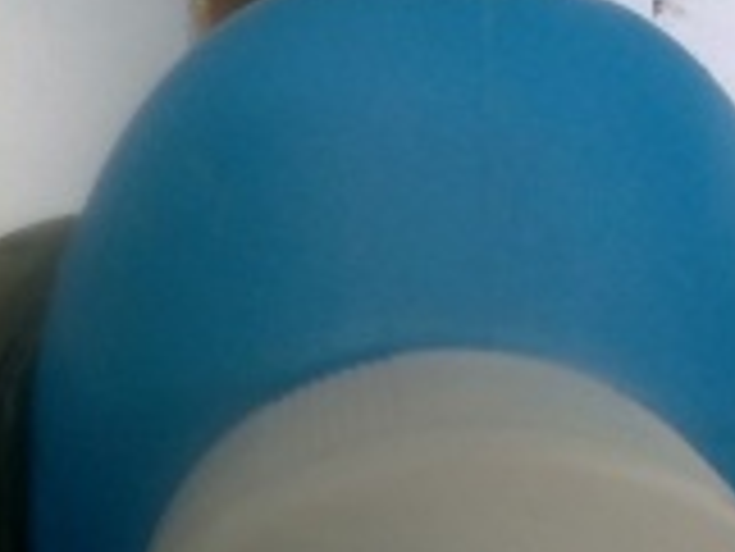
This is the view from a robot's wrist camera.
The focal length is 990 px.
Any idea how far the spot at pixel (449, 280) is from the bottle seen at (426, 294)? Report lengths in centimeters. Answer in a sentence. My estimate is 0.2 centimeters.
which one is more distant the spot at pixel (709, 29) or the bottle seen at (426, 294)
Answer in a sentence. The spot at pixel (709, 29), it's more distant.
The spot at pixel (34, 143) is how far from the camera? Report lengths in centimeters. Answer in a sentence. The spot at pixel (34, 143) sits about 45.0 centimeters away.
